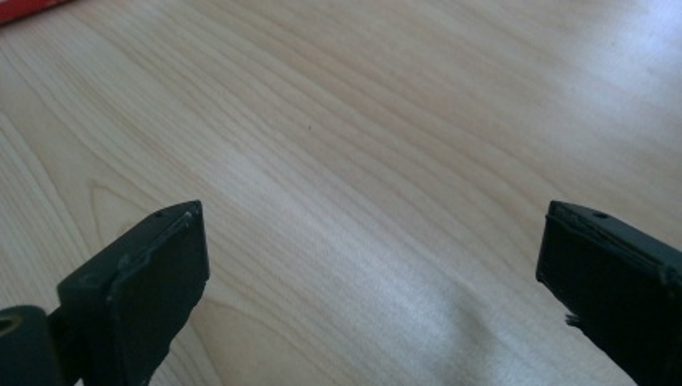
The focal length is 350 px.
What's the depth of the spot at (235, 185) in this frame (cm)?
15.3 cm

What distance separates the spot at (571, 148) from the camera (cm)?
15.8 cm

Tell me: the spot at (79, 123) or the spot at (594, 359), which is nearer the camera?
The spot at (594, 359)

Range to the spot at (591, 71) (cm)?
18.3 cm

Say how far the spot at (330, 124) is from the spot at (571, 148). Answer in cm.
11.2 cm

